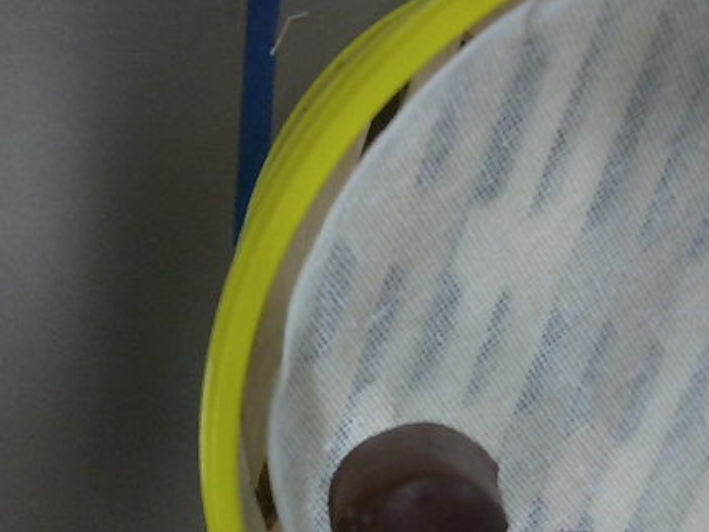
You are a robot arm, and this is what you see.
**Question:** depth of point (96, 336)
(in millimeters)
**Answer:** Maybe 267 mm.

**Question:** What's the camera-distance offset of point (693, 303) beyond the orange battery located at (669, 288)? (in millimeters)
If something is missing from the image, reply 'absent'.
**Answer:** absent

